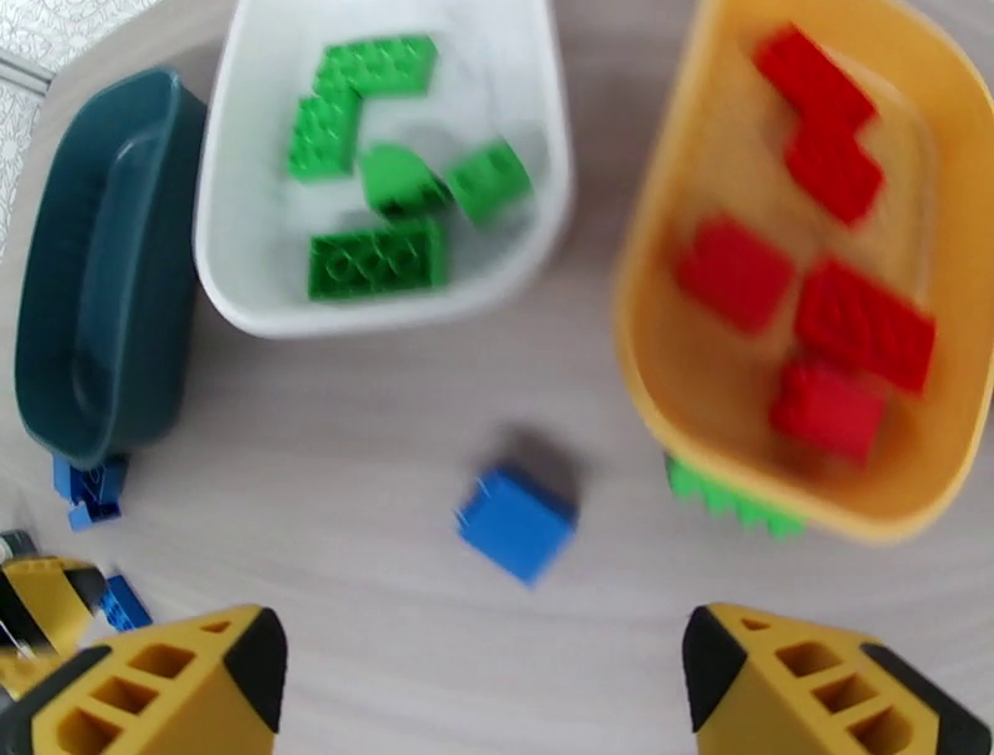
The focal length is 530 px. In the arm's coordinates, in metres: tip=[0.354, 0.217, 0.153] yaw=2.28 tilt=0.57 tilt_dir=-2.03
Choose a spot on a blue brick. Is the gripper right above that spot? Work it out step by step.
Blue brick: at (516, 523)
Spot straight below the gripper: (569, 522)
Error right in the picture ≈ -0.021 m
Error up in the picture ≈ -0.001 m
Picture right, in the arm's axes = (cos(yaw), sin(yaw)) = (cos(2.28), sin(2.28)) = (-0.651, 0.759)
Picture up, in the arm's axes = (-sin(yaw), cos(yaw)) = (-0.759, -0.651)
Move = error right × picture right + error up × picture up = -0.021 × (-0.651, 0.759) + (-0.001) × (-0.759, -0.651) = (0.014, -0.015) m
Goal = tip + move = (0.354, 0.217) + (0.014, -0.015) = (0.368, 0.202) m
Length of the move = √(0.014² + (-0.015)²) = 0.021 m
Lined up (within 0.02 m)? 0.021 ≥ 0.02, so no
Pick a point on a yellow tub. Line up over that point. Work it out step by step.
Yellow tub: at (702, 381)
Spot straight below the gripper: (569, 522)
Error right in the picture ≈ 0.055 m
Error up in the picture ≈ 0.053 m
Picture right, in the arm's axes = (cos(yaw), sin(yaw)) = (cos(2.28), sin(2.28)) = (-0.651, 0.759)
Picture up, in the arm's axes = (-sin(yaw), cos(yaw)) = (-0.759, -0.651)
Move = error right × picture right + error up × picture up = 0.055 × (-0.651, 0.759) + 0.053 × (-0.759, -0.651) = (-0.076, 0.007) m
Goal = tip + move = (0.354, 0.217) + (-0.076, 0.007) = (0.278, 0.224) m
Length of the move = √((-0.076)² + 0.007²) = 0.076 m
Already lined up (within 0.02 m)? 0.076 ≥ 0.02, so no
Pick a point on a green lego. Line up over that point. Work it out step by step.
Green lego: at (488, 179)
Spot straight below the gripper: (569, 522)
Error right in the picture ≈ -0.030 m
Error up in the picture ≈ 0.137 m
Picture right, in the arm's axes = (cos(yaw), sin(yaw)) = (cos(2.28), sin(2.28)) = (-0.651, 0.759)
Picture up, in the arm's axes = (-sin(yaw), cos(yaw)) = (-0.759, -0.651)
Move = error right × picture right + error up × picture up = -0.030 × (-0.651, 0.759) + 0.137 × (-0.759, -0.651) = (-0.084, -0.112) m
Goal = tip + move = (0.354, 0.217) + (-0.084, -0.112) = (0.270, 0.105) m
Length of the move = √((-0.084)² + (-0.112)²) = 0.140 m
Already lined up (within 0.02 m)? 0.140 ≥ 0.02, so no
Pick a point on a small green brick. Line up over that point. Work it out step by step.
Small green brick: at (326, 132)
Spot straight below the gripper: (569, 522)
Error right in the picture ≈ -0.116 m
Error up in the picture ≈ 0.181 m
Picture right, in the arm's axes = (cos(yaw), sin(yaw)) = (cos(2.28), sin(2.28)) = (-0.651, 0.759)
Picture up, in the arm's axes = (-sin(yaw), cos(yaw)) = (-0.759, -0.651)
Move = error right × picture right + error up × picture up = -0.116 × (-0.651, 0.759) + 0.181 × (-0.759, -0.651) = (-0.062, -0.206) m
Goal = tip + move = (0.354, 0.217) + (-0.062, -0.206) = (0.292, 0.011) m
Length of the move = √((-0.062)² + (-0.206)²) = 0.215 m
Already lined up (within 0.02 m)? 0.215 ≥ 0.02, so no
